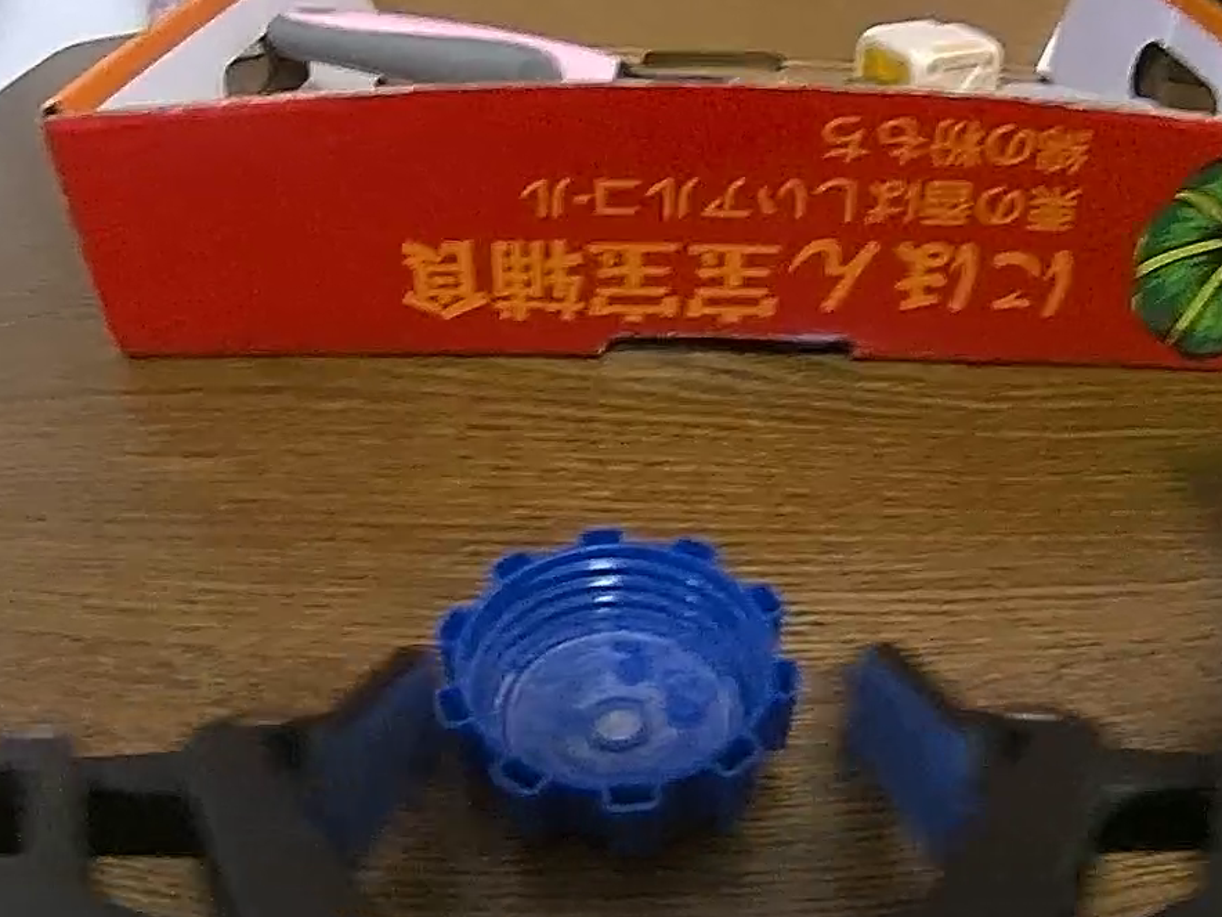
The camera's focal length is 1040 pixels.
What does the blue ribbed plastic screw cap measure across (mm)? 50 mm
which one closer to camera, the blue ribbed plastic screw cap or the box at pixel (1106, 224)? The blue ribbed plastic screw cap
